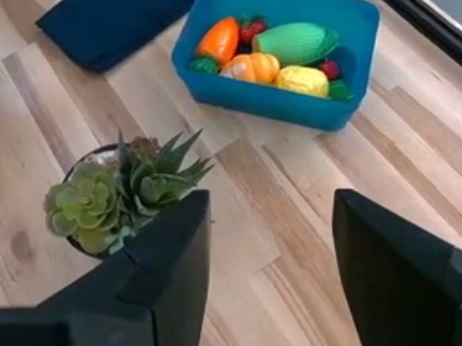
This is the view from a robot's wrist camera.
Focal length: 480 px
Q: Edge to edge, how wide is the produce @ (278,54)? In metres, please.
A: 0.044 metres
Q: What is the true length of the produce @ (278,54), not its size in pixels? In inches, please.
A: 3.6 inches
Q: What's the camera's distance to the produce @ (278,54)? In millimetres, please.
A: 484 millimetres
